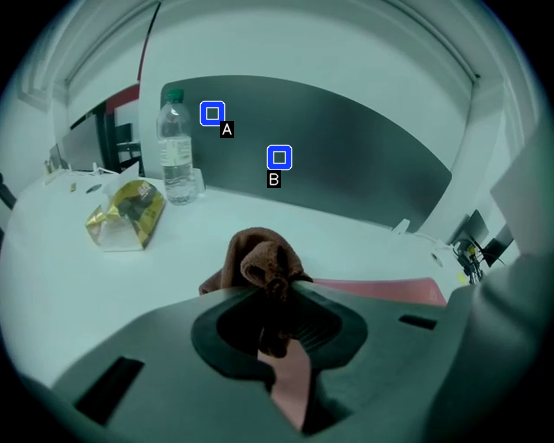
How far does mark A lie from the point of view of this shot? Mark A sits about 19.3 centimetres away.
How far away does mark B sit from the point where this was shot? I'd estimate 24.4 centimetres.
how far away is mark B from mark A Roughly 15.7 centimetres in a straight line.
